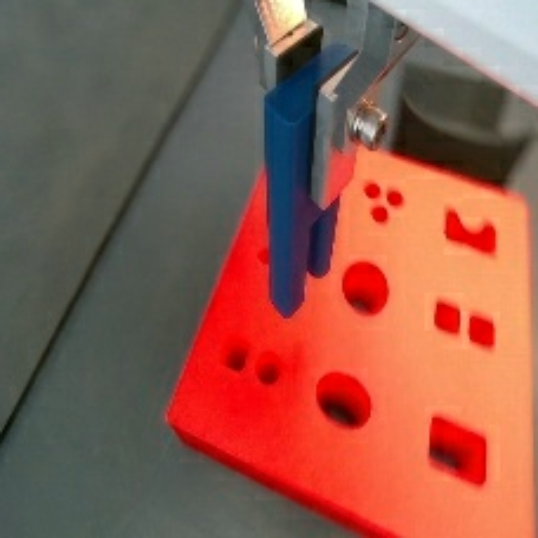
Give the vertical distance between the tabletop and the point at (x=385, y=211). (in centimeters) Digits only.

4.8

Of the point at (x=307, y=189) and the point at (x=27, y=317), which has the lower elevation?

point at (x=27, y=317)

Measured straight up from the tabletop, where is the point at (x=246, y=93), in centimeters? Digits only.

0.0

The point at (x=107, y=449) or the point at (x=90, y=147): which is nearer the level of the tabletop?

point at (x=107, y=449)

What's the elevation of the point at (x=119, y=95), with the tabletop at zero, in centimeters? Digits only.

4.9

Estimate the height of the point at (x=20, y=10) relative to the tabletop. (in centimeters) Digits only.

12.2

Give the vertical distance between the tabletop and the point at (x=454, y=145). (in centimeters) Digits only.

4.7

